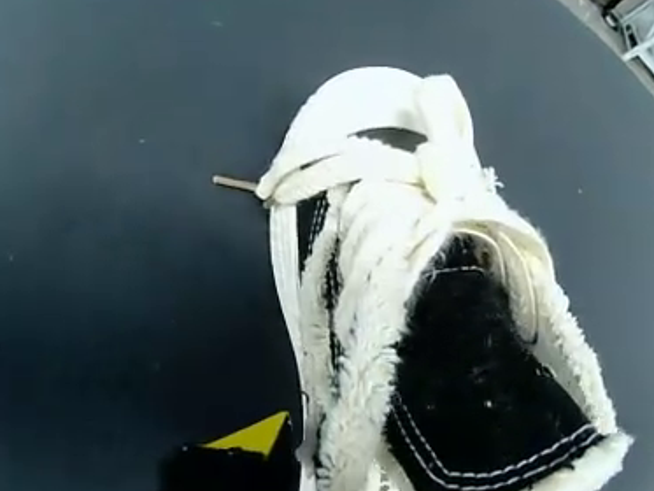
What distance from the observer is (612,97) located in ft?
0.923

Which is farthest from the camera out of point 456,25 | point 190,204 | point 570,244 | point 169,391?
point 456,25

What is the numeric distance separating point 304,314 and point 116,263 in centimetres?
9.6

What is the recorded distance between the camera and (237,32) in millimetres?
187

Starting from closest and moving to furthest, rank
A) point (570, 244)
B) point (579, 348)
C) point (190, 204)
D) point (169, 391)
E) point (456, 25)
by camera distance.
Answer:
1. point (579, 348)
2. point (169, 391)
3. point (190, 204)
4. point (570, 244)
5. point (456, 25)

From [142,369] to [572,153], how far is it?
1.017ft

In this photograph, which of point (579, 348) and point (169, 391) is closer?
point (579, 348)

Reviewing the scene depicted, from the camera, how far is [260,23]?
0.192 metres

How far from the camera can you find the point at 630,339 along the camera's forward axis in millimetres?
215

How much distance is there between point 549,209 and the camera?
0.699 ft

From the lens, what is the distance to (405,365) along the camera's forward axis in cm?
7.1

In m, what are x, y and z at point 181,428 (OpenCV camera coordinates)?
(-0.065, 0.078, 0.138)

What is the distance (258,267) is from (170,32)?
15.0 cm

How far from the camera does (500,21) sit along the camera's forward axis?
0.828ft

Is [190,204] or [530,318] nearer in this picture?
[530,318]

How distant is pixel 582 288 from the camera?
20.7 cm

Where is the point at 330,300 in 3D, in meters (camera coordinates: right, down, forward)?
(0.001, 0.016, 0.107)

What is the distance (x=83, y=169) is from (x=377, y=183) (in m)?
0.144

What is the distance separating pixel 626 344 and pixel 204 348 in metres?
0.296

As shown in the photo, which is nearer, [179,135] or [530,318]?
[530,318]

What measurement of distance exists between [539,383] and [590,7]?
327.1 cm

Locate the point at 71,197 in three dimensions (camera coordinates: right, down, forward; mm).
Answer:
(-124, -26, 148)

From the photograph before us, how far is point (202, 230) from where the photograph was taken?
16.0cm
